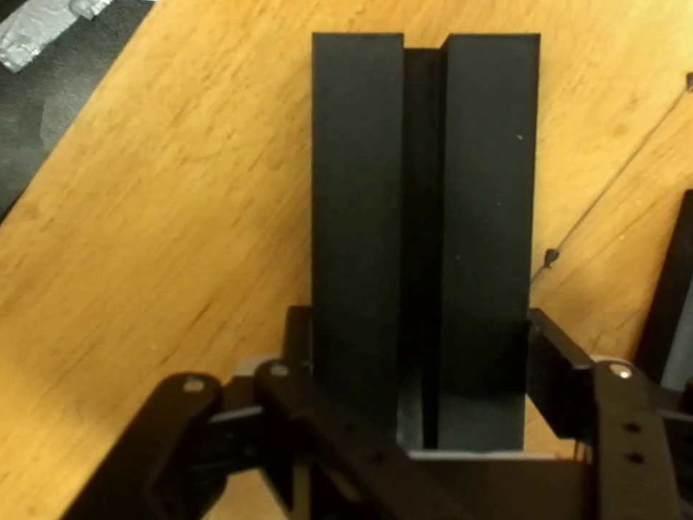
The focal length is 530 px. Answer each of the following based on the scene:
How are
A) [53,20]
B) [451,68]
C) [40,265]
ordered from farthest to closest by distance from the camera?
1. [53,20]
2. [40,265]
3. [451,68]

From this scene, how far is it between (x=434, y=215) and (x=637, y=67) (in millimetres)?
80

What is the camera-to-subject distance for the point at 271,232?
0.165 metres

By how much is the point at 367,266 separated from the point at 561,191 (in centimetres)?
6.9

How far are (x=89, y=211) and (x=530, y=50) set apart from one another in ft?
0.442

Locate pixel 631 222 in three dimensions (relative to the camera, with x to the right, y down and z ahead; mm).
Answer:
(89, -12, 172)

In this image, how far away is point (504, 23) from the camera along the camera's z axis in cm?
16.4

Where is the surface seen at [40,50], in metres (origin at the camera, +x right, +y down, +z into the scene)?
(-0.139, -0.095, 0.234)

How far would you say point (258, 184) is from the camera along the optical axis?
16.3cm

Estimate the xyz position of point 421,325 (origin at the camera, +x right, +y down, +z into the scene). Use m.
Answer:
(0.022, 0.019, 0.156)

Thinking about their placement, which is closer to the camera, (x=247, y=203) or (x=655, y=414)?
(x=655, y=414)

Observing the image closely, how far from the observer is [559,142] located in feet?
0.551

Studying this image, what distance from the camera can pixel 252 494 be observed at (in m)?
0.173

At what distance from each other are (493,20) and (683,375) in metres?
0.120

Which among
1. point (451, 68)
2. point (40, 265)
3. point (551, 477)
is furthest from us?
point (40, 265)

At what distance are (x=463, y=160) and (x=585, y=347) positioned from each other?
3.06 inches

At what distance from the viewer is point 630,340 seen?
0.175m

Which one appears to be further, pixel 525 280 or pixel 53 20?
pixel 53 20

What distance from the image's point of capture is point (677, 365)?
0.161 m

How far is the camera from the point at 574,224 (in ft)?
0.560

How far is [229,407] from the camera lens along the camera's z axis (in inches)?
4.46

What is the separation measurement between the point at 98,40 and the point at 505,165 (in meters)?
0.195

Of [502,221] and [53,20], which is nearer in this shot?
[502,221]
